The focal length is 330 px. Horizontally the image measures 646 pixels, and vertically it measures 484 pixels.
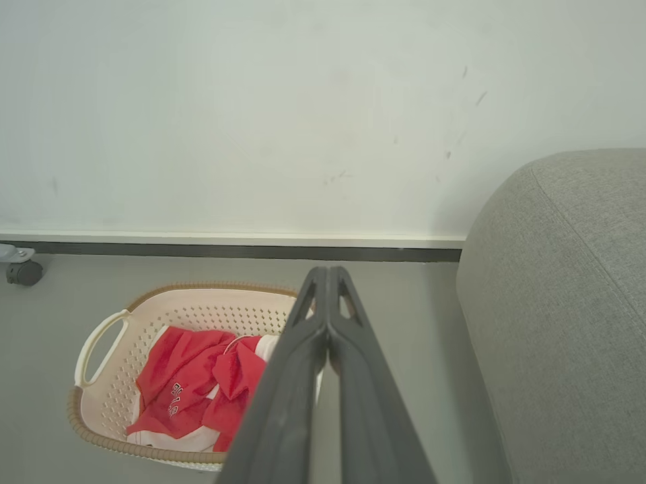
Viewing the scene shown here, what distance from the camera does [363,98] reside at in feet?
1.683

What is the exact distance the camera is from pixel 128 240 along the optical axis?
73.6 cm

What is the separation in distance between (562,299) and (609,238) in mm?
63

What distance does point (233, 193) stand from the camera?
645 mm

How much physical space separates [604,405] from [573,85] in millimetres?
472

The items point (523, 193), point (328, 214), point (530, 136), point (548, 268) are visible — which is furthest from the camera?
point (328, 214)

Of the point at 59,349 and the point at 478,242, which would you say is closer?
the point at 478,242

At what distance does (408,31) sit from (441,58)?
60mm

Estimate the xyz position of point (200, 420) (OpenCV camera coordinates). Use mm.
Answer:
(-170, 245, 433)

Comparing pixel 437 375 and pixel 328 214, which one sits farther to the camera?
pixel 328 214

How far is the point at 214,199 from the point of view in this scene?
65.8 centimetres

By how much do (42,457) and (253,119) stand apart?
0.608m

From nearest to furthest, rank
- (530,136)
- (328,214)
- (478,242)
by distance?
(478,242), (530,136), (328,214)

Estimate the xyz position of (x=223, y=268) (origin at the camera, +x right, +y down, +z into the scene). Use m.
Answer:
(-0.219, 0.058, 0.726)

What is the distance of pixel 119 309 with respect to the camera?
0.652 metres

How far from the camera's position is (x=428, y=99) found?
50.4 cm

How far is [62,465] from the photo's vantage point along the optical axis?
0.440m

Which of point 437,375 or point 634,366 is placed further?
point 437,375

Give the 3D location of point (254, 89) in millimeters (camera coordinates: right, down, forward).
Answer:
(-105, -236, 522)

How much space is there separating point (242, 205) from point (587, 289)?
56.8 cm

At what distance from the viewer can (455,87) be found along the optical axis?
489mm

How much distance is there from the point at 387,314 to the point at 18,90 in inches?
29.34

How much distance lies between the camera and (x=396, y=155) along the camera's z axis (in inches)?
22.18
